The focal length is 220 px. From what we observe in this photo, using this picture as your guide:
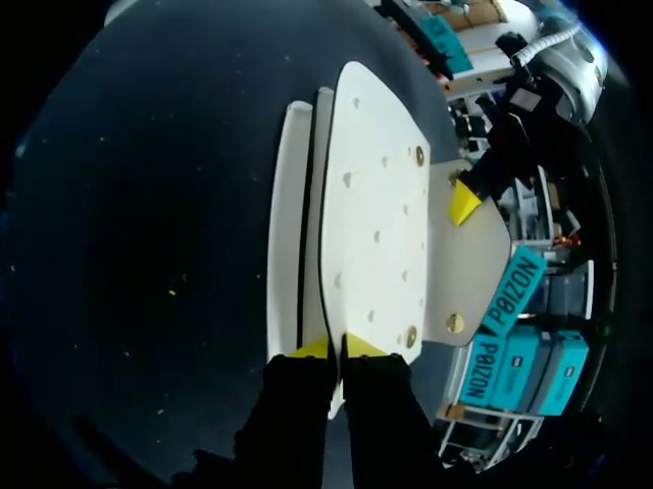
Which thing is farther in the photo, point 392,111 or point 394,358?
point 392,111

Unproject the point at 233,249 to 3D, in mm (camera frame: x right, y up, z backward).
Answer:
(-58, 2, -111)

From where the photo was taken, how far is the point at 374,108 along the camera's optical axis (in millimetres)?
114

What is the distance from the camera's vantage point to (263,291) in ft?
0.409

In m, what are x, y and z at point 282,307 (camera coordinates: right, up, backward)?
(-0.034, -0.033, -0.127)

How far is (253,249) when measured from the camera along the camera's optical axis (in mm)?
119

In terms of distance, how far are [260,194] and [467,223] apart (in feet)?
0.577

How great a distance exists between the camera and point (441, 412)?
0.769m

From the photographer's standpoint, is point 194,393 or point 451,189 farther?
point 451,189

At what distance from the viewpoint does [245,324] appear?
114mm

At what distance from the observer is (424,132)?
314 mm

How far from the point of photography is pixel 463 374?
0.709m

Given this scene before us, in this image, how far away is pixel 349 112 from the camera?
0.098m

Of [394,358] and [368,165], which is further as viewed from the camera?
[368,165]

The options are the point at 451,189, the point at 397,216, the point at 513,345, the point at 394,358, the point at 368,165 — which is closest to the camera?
the point at 394,358

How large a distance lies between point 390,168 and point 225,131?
0.352 ft

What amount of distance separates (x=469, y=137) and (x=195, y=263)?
7.544 feet

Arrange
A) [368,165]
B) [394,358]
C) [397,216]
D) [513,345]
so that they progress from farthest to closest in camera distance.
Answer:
1. [513,345]
2. [397,216]
3. [368,165]
4. [394,358]

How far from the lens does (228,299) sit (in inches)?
4.25

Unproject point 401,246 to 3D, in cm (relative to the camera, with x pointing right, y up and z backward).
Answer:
(4.6, 0.5, -15.0)

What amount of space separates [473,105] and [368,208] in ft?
12.075

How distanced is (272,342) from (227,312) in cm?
3.7

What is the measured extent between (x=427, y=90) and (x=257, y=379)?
59.1 centimetres
